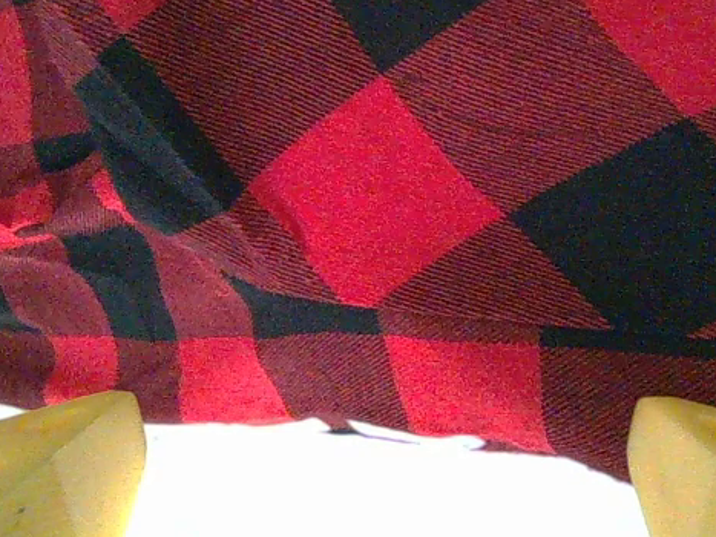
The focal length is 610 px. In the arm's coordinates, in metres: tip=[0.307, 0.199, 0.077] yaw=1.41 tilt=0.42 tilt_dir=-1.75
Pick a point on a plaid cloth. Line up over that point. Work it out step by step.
Plaid cloth: pixel (430, 126)
Going straight down, the gripper lands at: (468, 289)
Offset right in the picture: about -0.011 m
Offset up in the picture: about 0.034 m
Picture right, in the arm's axes = (cos(yaw), sin(yaw)) = (cos(1.41), sin(1.41)) = (0.160, 0.987)
Picture up, in the arm's axes = (-sin(yaw), cos(yaw)) = (-0.987, 0.160)
Move = offset right * picture right + offset up * picture up = -0.011 * (0.160, 0.987) + 0.034 * (-0.987, 0.160) = (-0.035, -0.005) m
New position = tip + move = (0.307, 0.199) + (-0.035, -0.005) = (0.272, 0.194) m
Distance to move = sqrt((-0.035)^2 + (-0.005)^2) = 0.035 m
Lined up to begin with (within 0.02 m)? 0.035 >= 0.02, so no
